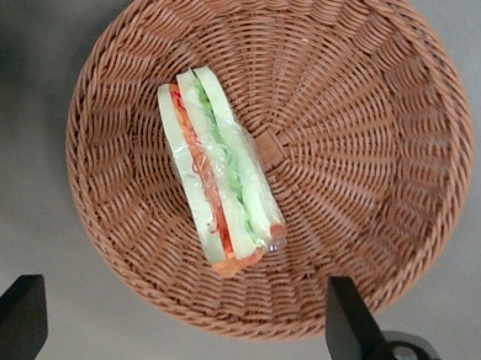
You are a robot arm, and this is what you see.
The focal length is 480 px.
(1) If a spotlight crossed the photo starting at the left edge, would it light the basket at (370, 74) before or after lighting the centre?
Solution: after
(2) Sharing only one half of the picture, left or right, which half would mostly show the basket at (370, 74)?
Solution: right
